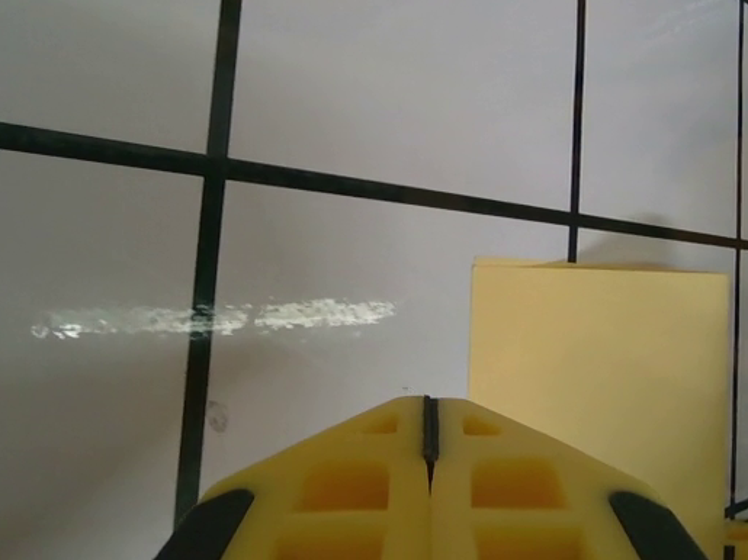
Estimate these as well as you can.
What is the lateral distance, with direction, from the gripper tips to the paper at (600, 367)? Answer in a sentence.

The lateral offset of the paper at (600, 367) from the gripper fingertips is 47mm right.

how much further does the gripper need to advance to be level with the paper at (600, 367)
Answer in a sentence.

Counting only the direction the gripper points, the paper at (600, 367) is ahead of the jaw tips by 55mm.

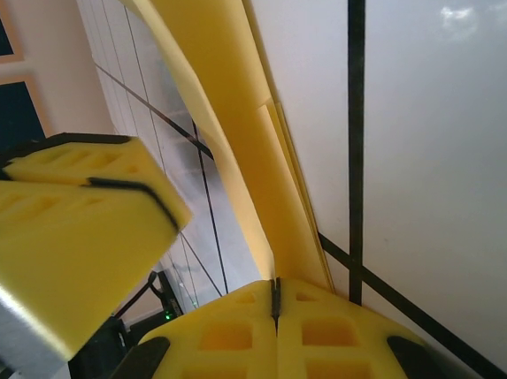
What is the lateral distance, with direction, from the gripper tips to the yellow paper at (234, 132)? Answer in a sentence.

The lateral offset of the yellow paper at (234, 132) from the gripper fingertips is 11mm left.

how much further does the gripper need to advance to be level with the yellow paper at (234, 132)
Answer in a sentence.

Counting only the direction the gripper points, the yellow paper at (234, 132) is ahead of the jaw tips by 17mm.

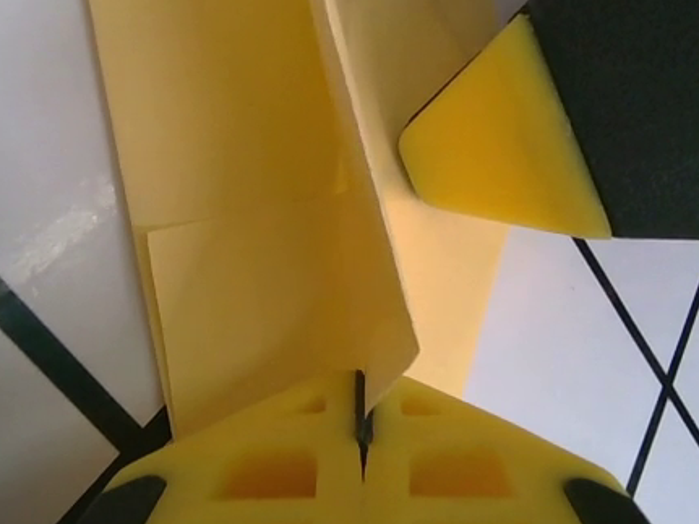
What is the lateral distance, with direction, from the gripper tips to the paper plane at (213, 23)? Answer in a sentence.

The lateral offset of the paper plane at (213, 23) from the gripper fingertips is 25mm left.

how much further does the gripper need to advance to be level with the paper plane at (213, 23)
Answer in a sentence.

Counting only the direction the gripper points, the paper plane at (213, 23) is ahead of the jaw tips by 34mm.

